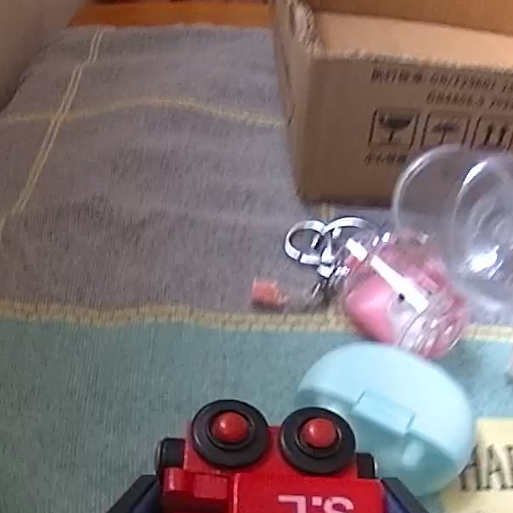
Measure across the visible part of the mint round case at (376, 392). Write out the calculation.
True span ≈ 5.7 cm
Endpoints: (327, 352), (466, 465)
Span in the image = √((466 − 327)² + (465 − 352)²) = 179 px
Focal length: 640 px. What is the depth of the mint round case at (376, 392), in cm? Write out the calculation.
Distance = focal length × true span ÷ span in the image = 640 × 5.7 ÷ 179 = 20.4 cm
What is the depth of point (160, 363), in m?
0.22
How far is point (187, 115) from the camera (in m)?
0.32
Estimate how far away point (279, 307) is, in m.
0.24
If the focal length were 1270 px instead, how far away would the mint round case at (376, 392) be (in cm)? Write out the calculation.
Distance = focal length × true span ÷ span in the image = 1270 × 5.7 ÷ 179 = 40.4 cm
